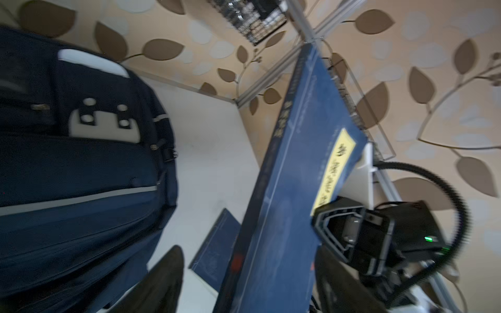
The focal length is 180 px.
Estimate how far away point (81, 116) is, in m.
0.317
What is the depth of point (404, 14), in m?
0.530
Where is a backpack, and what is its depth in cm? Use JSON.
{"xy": [89, 183], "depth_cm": 27.7}
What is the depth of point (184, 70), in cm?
60.2
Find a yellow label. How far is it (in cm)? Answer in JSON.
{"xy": [343, 148], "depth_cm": 19.4}
